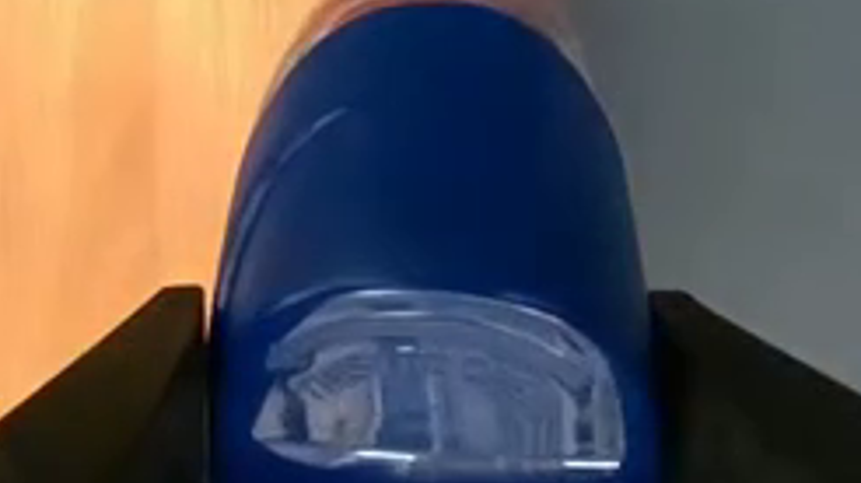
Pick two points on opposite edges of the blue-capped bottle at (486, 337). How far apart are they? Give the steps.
Physical size ≈ 3.5 cm
Edges: (215, 337), (649, 337)
Apparent size = 649 - 215 = 434 px
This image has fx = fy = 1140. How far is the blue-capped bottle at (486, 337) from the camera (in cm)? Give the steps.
Depth = focal length * physical size / apparent size = 1140 * 3.5 / 434 = 9.2 cm
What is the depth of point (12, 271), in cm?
23.5
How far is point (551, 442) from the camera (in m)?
0.088
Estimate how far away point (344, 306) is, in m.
0.088
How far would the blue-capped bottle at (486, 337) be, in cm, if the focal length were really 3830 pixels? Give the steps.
Depth = focal length * physical size / apparent size = 3830 * 3.5 / 434 = 30.9 cm
